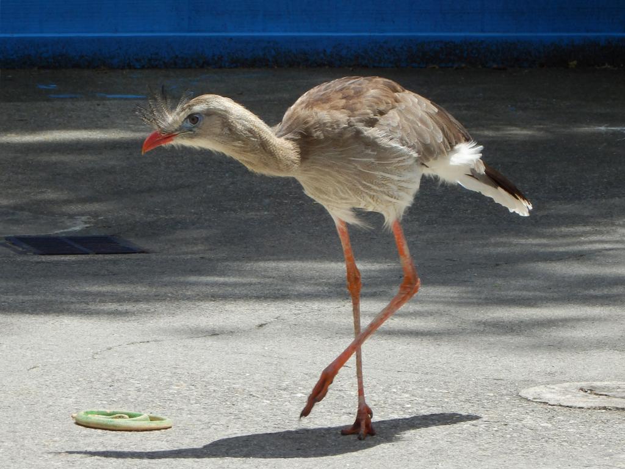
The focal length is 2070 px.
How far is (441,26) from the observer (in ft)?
101

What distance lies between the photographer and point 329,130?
8.90m

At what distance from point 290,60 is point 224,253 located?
15819 millimetres

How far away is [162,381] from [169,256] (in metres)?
4.86

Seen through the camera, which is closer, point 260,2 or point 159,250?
point 159,250

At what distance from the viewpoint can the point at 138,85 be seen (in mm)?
27562

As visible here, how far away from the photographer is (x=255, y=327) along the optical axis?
38.0ft

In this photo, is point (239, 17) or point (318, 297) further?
point (239, 17)

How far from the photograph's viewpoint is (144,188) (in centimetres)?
1825

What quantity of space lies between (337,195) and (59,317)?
3.07m

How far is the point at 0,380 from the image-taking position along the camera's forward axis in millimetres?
9687

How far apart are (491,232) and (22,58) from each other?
48.6 ft

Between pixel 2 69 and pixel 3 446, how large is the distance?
21478mm

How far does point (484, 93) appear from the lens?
2680 centimetres

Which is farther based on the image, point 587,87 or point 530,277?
point 587,87

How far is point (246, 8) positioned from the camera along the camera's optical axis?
30547mm

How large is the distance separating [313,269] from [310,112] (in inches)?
198

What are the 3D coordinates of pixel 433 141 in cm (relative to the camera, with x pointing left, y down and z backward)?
(-57, -43, -969)

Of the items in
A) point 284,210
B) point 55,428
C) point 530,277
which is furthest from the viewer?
point 284,210

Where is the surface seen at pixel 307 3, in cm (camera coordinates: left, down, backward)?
(7, -342, -3066)

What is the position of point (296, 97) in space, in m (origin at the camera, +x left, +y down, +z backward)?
(0.20, -1.71, -25.78)

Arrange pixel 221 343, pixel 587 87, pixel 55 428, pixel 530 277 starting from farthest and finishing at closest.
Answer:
1. pixel 587 87
2. pixel 530 277
3. pixel 221 343
4. pixel 55 428

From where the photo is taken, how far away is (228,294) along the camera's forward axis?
42.4ft
